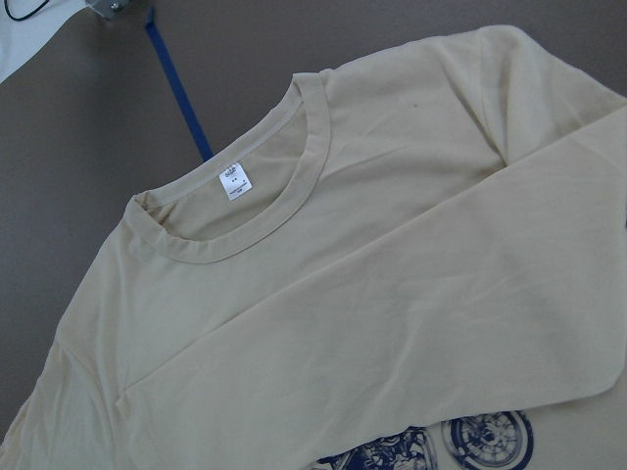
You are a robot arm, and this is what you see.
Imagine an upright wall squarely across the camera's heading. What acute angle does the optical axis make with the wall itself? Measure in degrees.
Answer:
20°.
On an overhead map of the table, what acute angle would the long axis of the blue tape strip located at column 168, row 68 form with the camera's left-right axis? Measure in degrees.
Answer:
66°.
